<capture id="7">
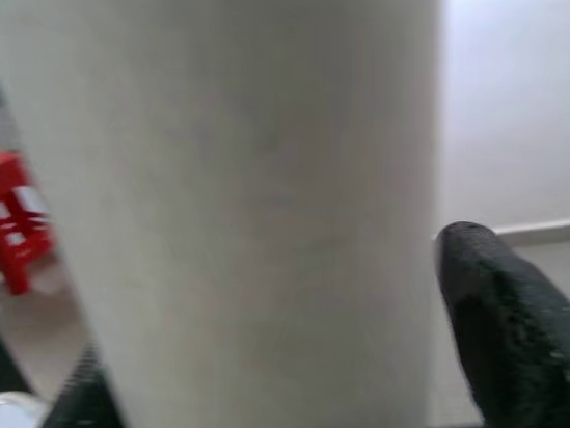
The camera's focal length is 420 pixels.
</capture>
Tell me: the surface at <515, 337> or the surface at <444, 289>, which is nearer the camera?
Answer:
surface at <515, 337>
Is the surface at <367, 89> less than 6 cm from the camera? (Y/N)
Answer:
Y
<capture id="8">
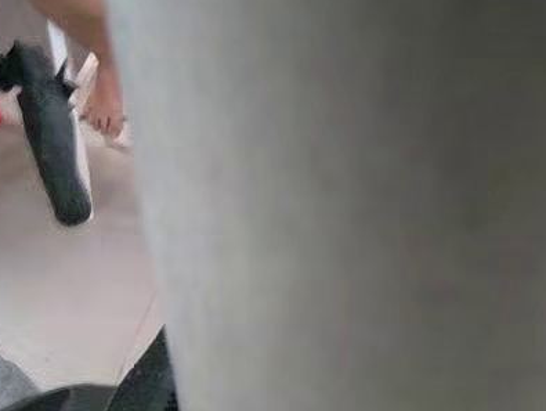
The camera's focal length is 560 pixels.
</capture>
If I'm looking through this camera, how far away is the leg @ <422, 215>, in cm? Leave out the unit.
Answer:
5
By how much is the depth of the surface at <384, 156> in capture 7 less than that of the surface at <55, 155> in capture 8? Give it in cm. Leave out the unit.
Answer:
15
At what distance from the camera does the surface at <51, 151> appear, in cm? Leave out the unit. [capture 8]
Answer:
20
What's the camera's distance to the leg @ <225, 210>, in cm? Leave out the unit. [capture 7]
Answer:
5
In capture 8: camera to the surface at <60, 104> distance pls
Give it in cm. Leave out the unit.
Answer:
21
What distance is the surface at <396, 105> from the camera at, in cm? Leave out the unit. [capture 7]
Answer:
5
